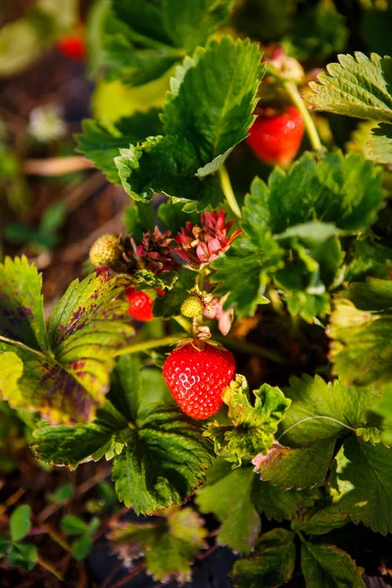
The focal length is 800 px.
**Measure how far the red-tinged leaf at <296, 465> and the strawberry stem at <304, 115> are from each other. Give it in mm. Leave out the unit.**
163

**does the camera sit more than 400 mm from the red-tinged leaf at <296, 465>**
nope

**Does the ripe red strawberry at <199, 377> appear closer to the camera than the strawberry stem at <304, 115> in this picture?**
yep

**How far back from the lens is the unripe green strawberry at <107, 252> in mm? Leave out the unit.**
333

**Which one is deeper in the image, the green leaf at <136, 441> or point <354, 24>?**
point <354, 24>

**What's the z-distance of point <341, 504> from the camera in mm? Leave out the unit.**
318

**800 mm: is point <372, 350> farther than that from the camera?**
nope

**how far away is point <252, 216> from the camera in this shot
Give it in mm. Leave out the unit.**
306

